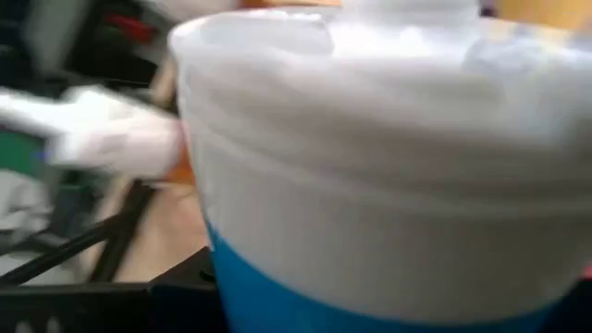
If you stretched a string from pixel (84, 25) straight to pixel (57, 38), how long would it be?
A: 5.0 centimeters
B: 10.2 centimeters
B

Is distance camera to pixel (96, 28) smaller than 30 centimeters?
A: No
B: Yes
A

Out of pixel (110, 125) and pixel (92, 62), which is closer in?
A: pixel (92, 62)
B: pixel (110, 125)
B

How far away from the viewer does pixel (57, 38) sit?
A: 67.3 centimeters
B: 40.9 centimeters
A

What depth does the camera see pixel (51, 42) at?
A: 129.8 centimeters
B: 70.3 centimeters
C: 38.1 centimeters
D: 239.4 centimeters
B

